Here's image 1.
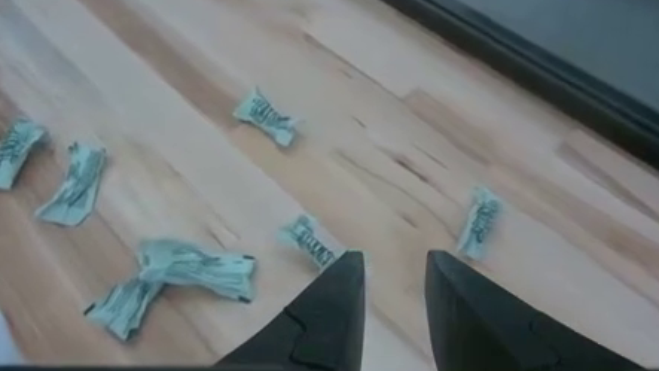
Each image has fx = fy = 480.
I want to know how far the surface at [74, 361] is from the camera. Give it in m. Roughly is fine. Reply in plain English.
Roughly 0.25 meters from the viewpoint.
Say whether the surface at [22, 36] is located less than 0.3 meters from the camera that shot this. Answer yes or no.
No
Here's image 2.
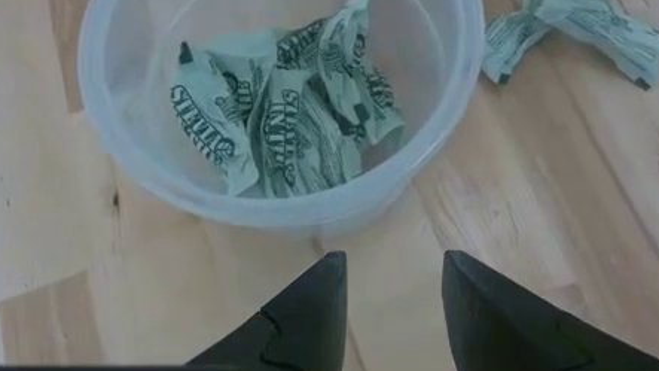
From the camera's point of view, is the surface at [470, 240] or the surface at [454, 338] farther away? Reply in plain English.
The surface at [470, 240] is further away.
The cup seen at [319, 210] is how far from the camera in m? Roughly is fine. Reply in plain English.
Close to 0.11 meters.
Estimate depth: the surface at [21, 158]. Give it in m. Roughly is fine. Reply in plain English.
Looks like 0.22 meters.
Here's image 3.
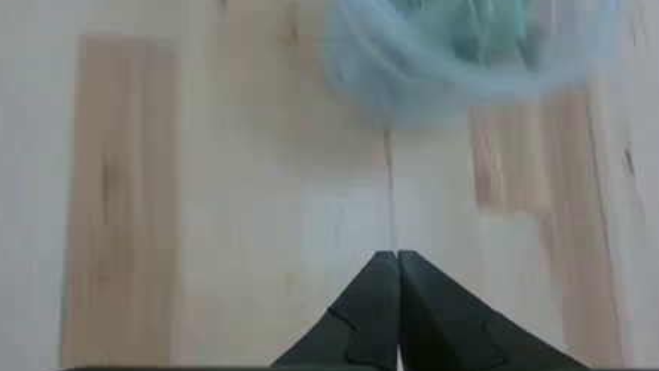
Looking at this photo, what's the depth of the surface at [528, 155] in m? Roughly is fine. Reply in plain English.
0.25 meters from the camera.
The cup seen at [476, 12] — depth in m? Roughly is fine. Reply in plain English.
0.15 meters, roughly.
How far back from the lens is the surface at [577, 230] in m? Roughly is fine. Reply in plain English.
0.25 meters, roughly.
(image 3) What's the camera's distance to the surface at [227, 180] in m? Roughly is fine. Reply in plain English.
Roughly 0.20 meters from the viewpoint.
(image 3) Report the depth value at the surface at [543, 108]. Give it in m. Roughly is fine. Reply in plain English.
Close to 0.26 meters.
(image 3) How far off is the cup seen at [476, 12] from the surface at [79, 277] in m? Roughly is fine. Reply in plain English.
0.17 meters or so.
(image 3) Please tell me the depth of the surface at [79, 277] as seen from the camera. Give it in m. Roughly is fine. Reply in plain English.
Estimated at 0.18 meters.
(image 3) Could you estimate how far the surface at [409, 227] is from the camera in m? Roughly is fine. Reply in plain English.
It's 0.22 meters away.
